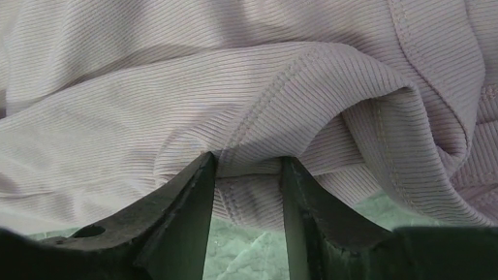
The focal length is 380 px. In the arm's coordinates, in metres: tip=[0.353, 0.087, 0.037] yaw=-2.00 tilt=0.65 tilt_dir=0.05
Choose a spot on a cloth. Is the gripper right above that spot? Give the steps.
Cloth: at (365, 31)
Going straight down, the gripper lands at: (246, 163)
Error right in the picture ≈ 0.039 m
Error up in the picture ≈ 0.050 m
Picture right, in the arm's axes = (cos(yaw), sin(yaw)) = (cos(-2.00), sin(-2.00)) = (-0.416, -0.909)
Picture up, in the arm's axes = (-sin(yaw), cos(yaw)) = (0.909, -0.416)
Move = error right × picture right + error up × picture up = 0.039 × (-0.416, -0.909) + 0.050 × (0.909, -0.416) = (0.029, -0.056) m
Goal = tip + move = (0.353, 0.087) + (0.029, -0.056) = (0.382, 0.031) m
Distance to move = √(0.029² + (-0.056)²) = 0.063 m
Lined up (within 0.02 m)? 0.063 ≥ 0.02, so no
